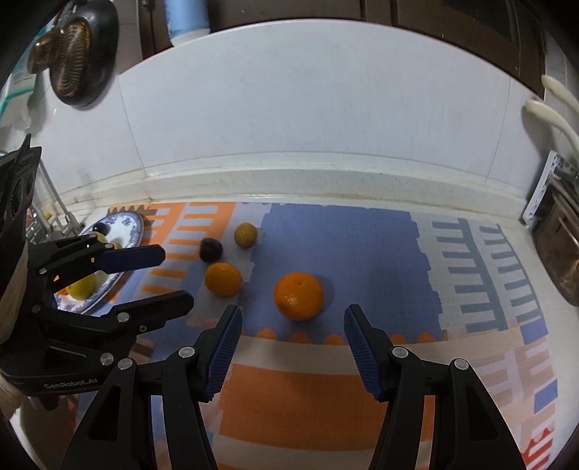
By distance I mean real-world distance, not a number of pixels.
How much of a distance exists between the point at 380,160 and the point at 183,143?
29.2 centimetres

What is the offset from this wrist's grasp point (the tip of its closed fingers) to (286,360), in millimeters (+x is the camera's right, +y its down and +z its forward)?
(-6, 52, 31)

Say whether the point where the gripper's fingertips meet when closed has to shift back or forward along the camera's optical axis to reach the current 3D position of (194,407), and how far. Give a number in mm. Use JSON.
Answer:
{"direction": "back", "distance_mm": 81}

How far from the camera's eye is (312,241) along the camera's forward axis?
249 mm

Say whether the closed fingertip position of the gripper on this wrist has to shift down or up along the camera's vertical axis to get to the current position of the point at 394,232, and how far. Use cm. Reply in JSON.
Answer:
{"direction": "up", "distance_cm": 5.6}

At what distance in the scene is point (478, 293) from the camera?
0.591 feet

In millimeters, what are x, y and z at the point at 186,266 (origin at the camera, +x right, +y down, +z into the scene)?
(-121, 20, 234)

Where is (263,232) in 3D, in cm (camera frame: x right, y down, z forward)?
(-3.5, -1.9, 26.3)

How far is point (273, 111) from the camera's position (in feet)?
0.809

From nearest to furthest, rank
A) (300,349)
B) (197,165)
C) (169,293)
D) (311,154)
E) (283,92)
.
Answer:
(169,293) < (300,349) < (283,92) < (311,154) < (197,165)

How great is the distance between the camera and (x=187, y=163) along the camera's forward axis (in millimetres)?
310

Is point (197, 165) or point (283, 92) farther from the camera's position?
point (197, 165)

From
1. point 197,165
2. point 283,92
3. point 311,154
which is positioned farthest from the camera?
point 197,165

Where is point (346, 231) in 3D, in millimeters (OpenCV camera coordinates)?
(62, -20, 257)

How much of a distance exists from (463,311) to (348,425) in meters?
0.156

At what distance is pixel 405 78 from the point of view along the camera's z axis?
0.606 ft

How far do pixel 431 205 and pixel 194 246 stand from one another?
1.107ft

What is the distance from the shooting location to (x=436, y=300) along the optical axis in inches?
7.26

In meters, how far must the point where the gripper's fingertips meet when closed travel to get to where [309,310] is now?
0.040

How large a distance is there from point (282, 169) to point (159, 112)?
214 mm

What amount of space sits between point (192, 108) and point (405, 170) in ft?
1.022

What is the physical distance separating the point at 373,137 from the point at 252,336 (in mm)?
273

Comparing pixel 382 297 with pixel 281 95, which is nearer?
pixel 382 297

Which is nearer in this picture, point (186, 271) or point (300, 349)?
point (300, 349)

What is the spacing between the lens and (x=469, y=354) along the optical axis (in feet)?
0.456

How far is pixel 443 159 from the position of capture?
252mm

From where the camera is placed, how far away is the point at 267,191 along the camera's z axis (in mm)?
318
